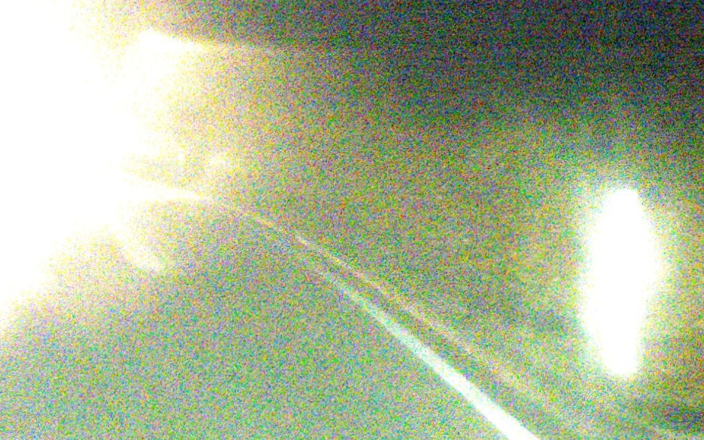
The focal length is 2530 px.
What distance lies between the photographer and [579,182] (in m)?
28.1

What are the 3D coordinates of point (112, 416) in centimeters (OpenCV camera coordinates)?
(-121, 99, 1282)

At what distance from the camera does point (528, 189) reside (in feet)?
101

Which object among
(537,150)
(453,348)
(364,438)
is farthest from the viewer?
(537,150)

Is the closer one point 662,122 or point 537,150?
point 662,122

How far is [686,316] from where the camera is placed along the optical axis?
18.0 metres

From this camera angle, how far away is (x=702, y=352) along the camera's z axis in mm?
15246

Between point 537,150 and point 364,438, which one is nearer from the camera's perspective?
point 364,438

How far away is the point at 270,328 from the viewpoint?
19.0 m

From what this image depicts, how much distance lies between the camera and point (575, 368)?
14482 millimetres

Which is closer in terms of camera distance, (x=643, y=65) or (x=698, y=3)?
(x=698, y=3)

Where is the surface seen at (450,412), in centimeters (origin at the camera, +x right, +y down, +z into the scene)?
(52, 101, 1346)

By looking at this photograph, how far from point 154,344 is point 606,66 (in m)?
16.3

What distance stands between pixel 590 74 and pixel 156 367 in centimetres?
1782

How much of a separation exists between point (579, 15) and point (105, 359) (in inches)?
718

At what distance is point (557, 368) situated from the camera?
48.5 feet

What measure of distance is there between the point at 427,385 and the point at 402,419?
1520 mm

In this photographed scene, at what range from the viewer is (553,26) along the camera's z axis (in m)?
35.6

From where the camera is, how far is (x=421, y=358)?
15994 mm

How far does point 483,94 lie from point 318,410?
94.1ft

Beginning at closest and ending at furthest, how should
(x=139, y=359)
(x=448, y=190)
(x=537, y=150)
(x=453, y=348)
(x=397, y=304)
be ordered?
(x=139, y=359), (x=453, y=348), (x=397, y=304), (x=537, y=150), (x=448, y=190)

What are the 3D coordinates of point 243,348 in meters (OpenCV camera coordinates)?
(-0.72, 0.85, 16.80)

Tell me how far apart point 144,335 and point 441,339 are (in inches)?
82.1
